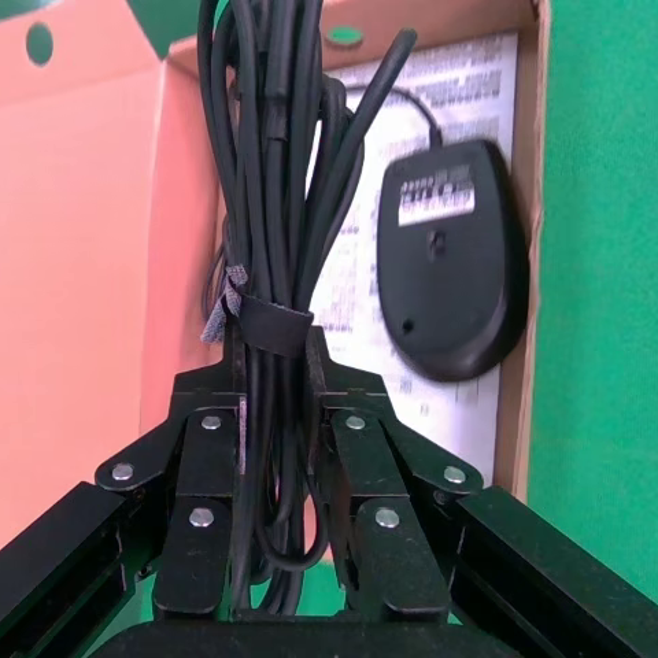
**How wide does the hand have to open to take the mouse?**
Approximately 6 centimetres.

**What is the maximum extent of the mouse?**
Approximately 9 centimetres.

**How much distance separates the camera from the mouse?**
Approximately 23 centimetres.

